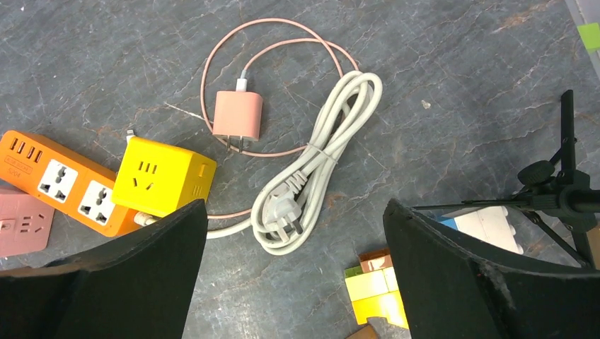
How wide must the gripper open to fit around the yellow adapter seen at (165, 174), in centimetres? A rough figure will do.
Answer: I'd estimate 8 centimetres.
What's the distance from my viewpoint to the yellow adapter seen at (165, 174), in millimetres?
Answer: 249 millimetres.
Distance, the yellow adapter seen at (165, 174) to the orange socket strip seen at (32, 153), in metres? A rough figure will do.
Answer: About 0.16 metres.
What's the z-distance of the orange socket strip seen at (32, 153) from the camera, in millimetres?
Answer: Approximately 300 millimetres.
